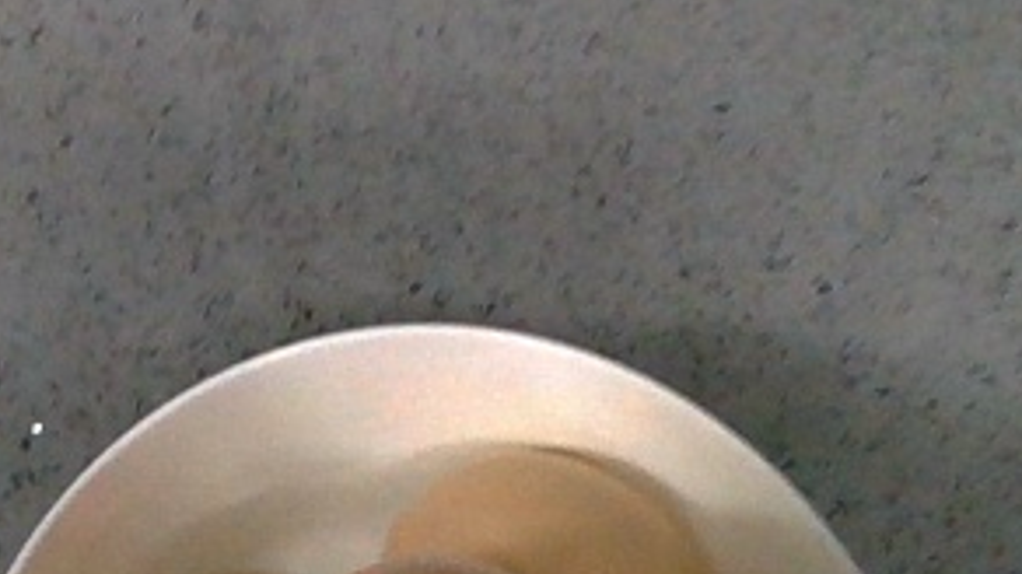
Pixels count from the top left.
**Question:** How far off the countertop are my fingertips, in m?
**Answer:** 0.129m

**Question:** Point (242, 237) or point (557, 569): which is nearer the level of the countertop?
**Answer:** point (242, 237)

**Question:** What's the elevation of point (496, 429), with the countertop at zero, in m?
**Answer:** 0.039m

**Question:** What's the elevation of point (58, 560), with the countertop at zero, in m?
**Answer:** 0.046m

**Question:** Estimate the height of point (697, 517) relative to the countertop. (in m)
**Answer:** 0.042m

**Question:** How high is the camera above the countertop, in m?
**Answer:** 0.224m

